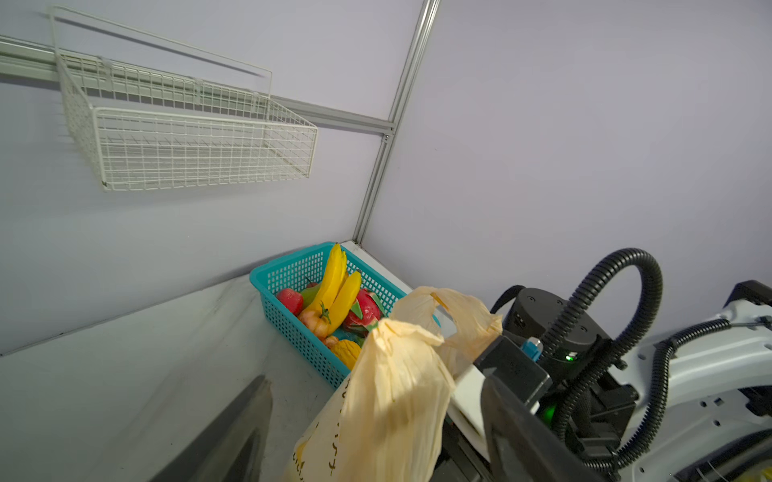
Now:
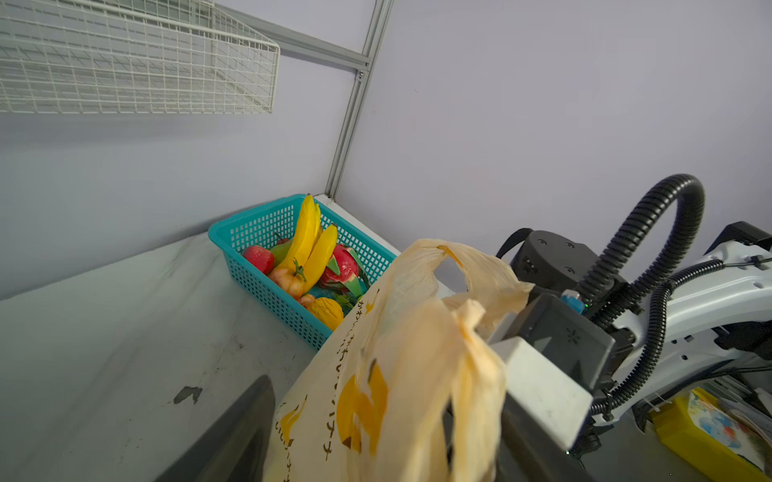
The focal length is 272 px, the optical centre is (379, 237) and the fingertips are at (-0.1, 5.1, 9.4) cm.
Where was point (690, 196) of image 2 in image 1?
[645, 266]
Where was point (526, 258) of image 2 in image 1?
[516, 312]
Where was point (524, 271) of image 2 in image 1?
[515, 324]
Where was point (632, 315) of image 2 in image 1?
[624, 371]
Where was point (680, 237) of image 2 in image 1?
[648, 300]
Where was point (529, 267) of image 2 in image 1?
[519, 321]
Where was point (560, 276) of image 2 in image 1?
[541, 329]
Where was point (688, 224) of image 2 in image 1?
[653, 289]
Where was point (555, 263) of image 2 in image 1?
[538, 318]
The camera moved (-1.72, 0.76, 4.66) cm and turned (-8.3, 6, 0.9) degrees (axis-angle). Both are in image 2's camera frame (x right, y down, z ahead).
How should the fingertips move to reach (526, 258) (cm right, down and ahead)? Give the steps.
Match in image 1: (516, 312)
Lens distortion: small
With the camera's turn undone = (516, 312) rotated by (8.3, -6, -0.9) degrees = (480, 267)
Disparity in x = 480 - 526 = -46 px
Pixels from centre = 480 - 379 = 101 px
Depth = (focal length * move right - pixels from centre * move ahead) / disparity = (272 * (-1.72) - 101 * 4.66) / (-46) = (-467.84 - 470.66) / (-46) = -938.5 / (-46) = 20.4 cm
Right of the camera ~ 11.0 cm
Down from the camera ~ 1.4 cm
From the fingertips = (right, down, depth) - fingertips = (11.0, 1.4, 20.4) - (-0.1, 5.1, 9.4) = (11.1, -3.7, 11.0) cm
Is that point where the fingertips would close? no
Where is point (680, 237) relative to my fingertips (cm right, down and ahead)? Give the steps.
Match in image 1: (648, 300)
Lens distortion: small
With the camera's turn undone = (648, 300) rotated by (8.3, -6, -0.9) degrees = (593, 252)
Disparity in x = 593 - 680 = -87 px
Pixels from centre = 593 - 379 = 214 px
Depth = (focal length * move right - pixels from centre * move ahead) / disparity = (272 * (-1.72) - 214 * 4.66) / (-87) = (-467.84 - 997.24) / (-87) = -1465.08 / (-87) = 16.8 cm
Right of the camera = (x - centre x) * depth / focal length = (680 - 379) * 16.8 / 272 = 18.6 cm
Down from the camera = (y - centre y) * depth / focal length = (237 - 237) * 16.8 / 272 = 0.0 cm
From the fingertips = (right, down, depth) - fingertips = (18.6, 0.0, 16.8) - (-0.1, 5.1, 9.4) = (18.7, -5.1, 7.4) cm
Is that point where the fingertips would close? no
